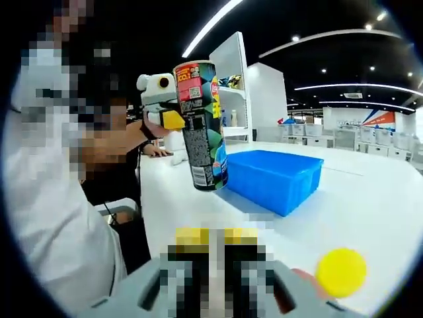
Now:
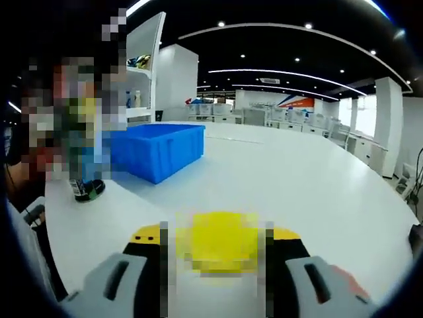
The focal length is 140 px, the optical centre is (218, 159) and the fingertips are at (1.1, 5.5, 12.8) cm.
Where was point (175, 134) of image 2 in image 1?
[307, 171]
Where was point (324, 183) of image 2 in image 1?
out of view
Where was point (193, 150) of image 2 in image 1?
[312, 184]
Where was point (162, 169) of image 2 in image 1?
[292, 203]
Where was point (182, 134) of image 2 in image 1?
[311, 171]
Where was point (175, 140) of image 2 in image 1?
[305, 177]
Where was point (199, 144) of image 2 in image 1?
[317, 178]
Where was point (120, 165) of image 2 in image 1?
[238, 190]
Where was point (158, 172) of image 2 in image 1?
[289, 206]
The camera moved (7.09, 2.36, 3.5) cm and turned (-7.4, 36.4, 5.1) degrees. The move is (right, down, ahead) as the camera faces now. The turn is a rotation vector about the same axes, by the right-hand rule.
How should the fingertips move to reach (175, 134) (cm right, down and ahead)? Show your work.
Same point in image 1: (307, 171)
Lens distortion: too large to triangulate
Depth ≈ 21.6 cm
Right of the camera ≈ -6.9 cm
Down from the camera ≈ -4.1 cm
Offset = (right, down, depth) - fingertips = (-6.9, -4.1, 21.6) - (1.1, 5.5, 12.8) = (-8.0, -9.6, 8.8) cm
Is that point where the fingertips would close? no
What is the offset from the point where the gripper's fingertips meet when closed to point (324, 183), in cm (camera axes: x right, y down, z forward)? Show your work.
Same point in image 1: out of view, so can't triangulate
Depth ≈ 20.8 cm
Right of the camera ≈ 20.2 cm
Down from the camera ≈ 4.6 cm
Offset = (right, down, depth) - fingertips = (20.2, 4.6, 20.8) - (1.1, 5.5, 12.8) = (19.1, -0.9, 8.0) cm
Is that point where the fingertips would close? no
